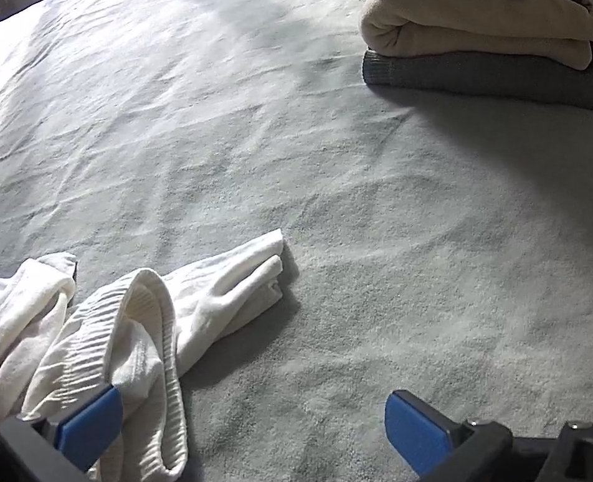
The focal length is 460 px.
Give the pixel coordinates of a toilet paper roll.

I don't see any toilet paper roll in this image.

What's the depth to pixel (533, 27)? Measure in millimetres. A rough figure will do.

Looks like 272 mm.

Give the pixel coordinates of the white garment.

(100, 329)

